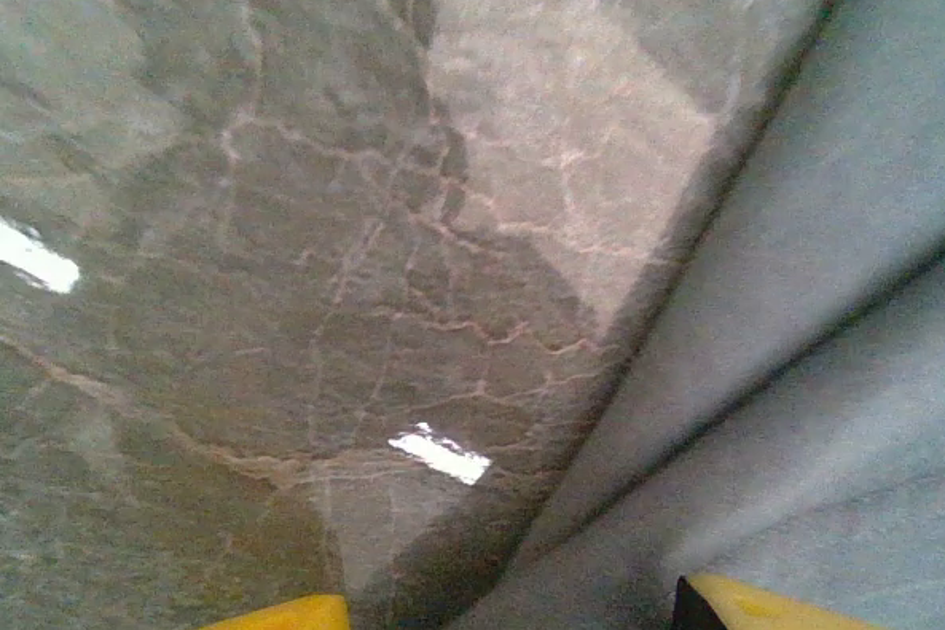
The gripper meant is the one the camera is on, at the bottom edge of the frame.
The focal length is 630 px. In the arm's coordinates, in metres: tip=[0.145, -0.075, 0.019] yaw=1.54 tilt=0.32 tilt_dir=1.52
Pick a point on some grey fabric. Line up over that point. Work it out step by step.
Grey fabric: at (890, 144)
Where the gripper would land: (495, 574)
Error right in the picture ≈ 0.057 m
Error up in the picture ≈ 0.062 m
Picture right, in the arm's axes = (cos(yaw), sin(yaw)) = (cos(1.54), sin(1.54)) = (0.031, 1.000)
Picture up, in the arm's axes = (-sin(yaw), cos(yaw)) = (-1.000, 0.031)
Move = error right × picture right + error up × picture up = 0.057 × (0.031, 1.000) + 0.062 × (-1.000, 0.031) = (-0.060, 0.059) m
Goal = tip + move = (0.145, -0.075) + (-0.060, 0.059) = (0.085, -0.016) m
Distance to move = √((-0.060)² + 0.059²) = 0.084 m
Already lined up (within 0.02 m)? 0.084 ≥ 0.02, so no
